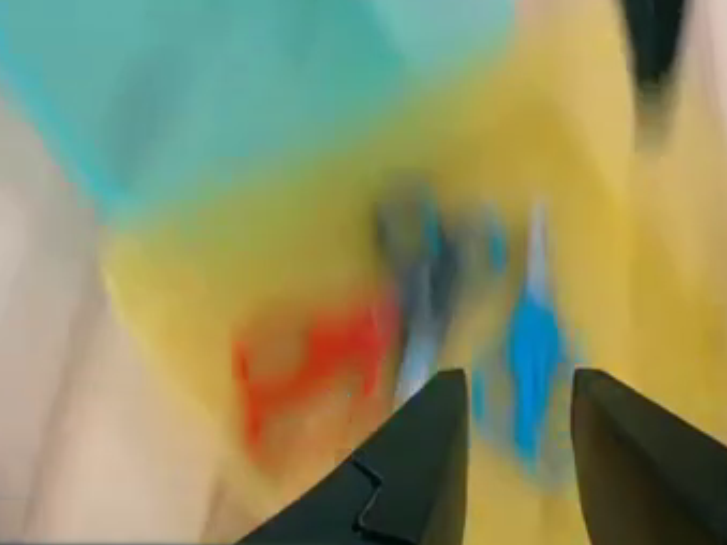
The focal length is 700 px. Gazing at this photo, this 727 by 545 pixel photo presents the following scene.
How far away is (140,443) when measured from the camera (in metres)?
0.264

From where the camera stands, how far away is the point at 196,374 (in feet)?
0.911

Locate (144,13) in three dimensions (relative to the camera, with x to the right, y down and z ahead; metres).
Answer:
(-0.098, -0.118, 0.332)

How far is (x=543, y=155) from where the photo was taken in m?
0.364

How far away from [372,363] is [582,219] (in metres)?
0.142

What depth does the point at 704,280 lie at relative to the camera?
362 millimetres

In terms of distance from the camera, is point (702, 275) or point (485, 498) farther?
point (702, 275)

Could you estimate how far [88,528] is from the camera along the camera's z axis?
0.823 ft

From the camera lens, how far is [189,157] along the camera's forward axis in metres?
0.311

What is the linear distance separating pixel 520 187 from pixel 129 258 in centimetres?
18.7

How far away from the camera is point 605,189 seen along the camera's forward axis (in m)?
0.367

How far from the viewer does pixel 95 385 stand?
0.269m

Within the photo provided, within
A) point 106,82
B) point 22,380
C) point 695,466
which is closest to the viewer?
point 695,466

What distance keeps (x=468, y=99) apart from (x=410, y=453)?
0.314 meters

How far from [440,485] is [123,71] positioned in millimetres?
294

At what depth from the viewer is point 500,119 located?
1.200 ft

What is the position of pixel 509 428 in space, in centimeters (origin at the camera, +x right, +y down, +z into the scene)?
(6.5, 6.9, 30.1)

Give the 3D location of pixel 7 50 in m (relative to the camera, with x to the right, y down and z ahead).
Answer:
(-0.145, -0.092, 0.308)

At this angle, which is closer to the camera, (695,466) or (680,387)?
(695,466)

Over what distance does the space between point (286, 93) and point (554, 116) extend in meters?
0.147

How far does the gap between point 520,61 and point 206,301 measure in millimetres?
221

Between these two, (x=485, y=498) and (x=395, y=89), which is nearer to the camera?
(x=485, y=498)

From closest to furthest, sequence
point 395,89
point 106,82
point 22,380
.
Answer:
point 22,380 < point 106,82 < point 395,89
